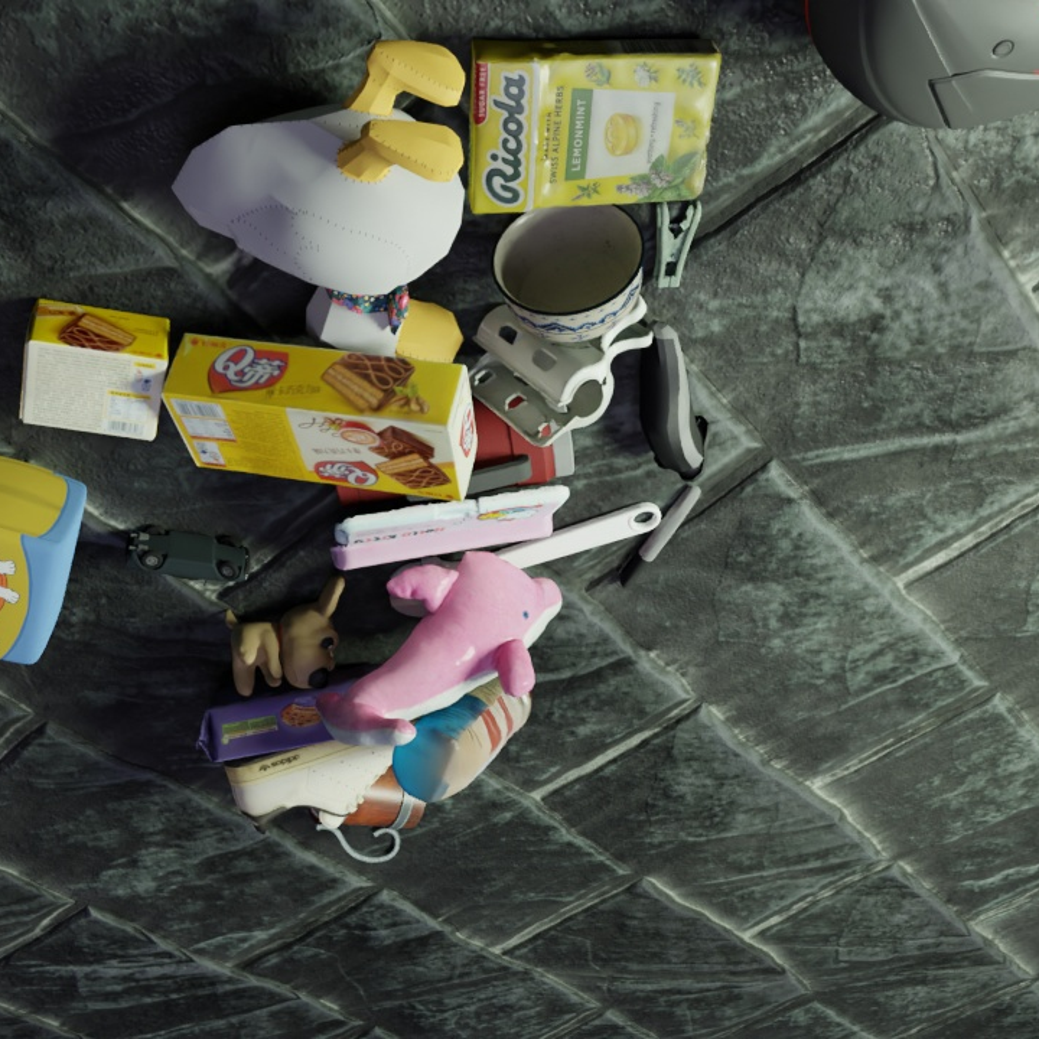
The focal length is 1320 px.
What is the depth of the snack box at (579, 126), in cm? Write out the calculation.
Opposite edges: (468, 125), (711, 125)
True span parallel to the image plane ~ 17.6 cm
Span in the image = 711 - 468 = 243 px
Depth = focal length * true span / span in the image = 1320 * 17.6 / 243 = 95.6 cm
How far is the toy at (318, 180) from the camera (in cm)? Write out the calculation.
Opposite edges: (382, 40), (382, 355)
True span parallel to the image plane ~ 22.6 cm
Span in the image = 355 - 40 = 315 px
Depth = focal length * true span / span in the image = 1320 * 22.6 / 315 = 94.7 cm
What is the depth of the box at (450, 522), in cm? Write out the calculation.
Opposite edges: (334, 540), (565, 503)
True span parallel to the image plane ~ 20.5 cm
Span in the image = sqrt((565 - 334)**2 + (540 - 503)**2) = 234 px
Depth = focal length * true span / span in the image = 1320 * 20.5 / 234 = 115.6 cm
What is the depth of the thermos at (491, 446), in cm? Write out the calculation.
Opposite edges: (335, 490), (574, 461)
True span parallel to the image plane ~ 20.2 cm
Span in the image = sqrt((574 - 335)**2 + (490 - 461)**2) = 241 px
Depth = focal length * true span / span in the image = 1320 * 20.2 / 241 = 110.6 cm
